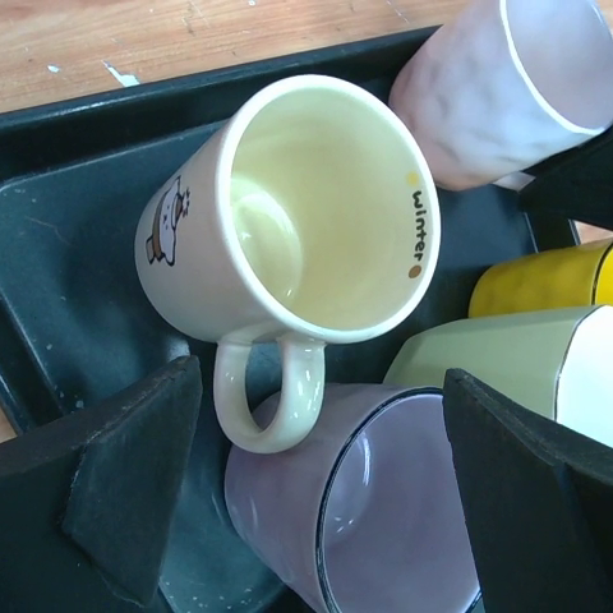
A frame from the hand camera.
(1) How much more forward travel do the fingers need to be level with the tray at (28, 198)?
Solution: 68 mm
(2) Relative to my gripper, is the pink cup at (353, 514) on the left or the right?
Solution: Right
